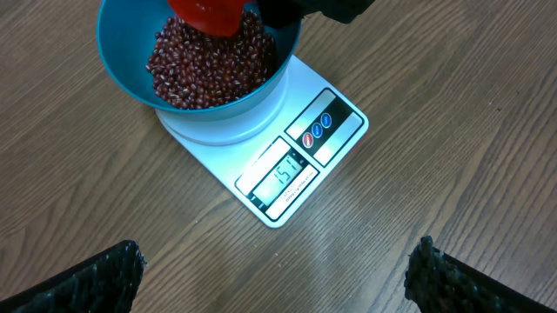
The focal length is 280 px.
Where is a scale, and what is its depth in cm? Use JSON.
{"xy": [271, 150], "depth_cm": 28.2}
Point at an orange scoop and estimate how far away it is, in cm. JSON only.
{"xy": [211, 16], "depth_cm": 24.3}
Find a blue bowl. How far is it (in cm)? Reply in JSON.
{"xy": [132, 18], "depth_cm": 25.9}
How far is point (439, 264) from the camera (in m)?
0.079
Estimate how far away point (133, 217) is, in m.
0.290
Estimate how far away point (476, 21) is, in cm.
33.8
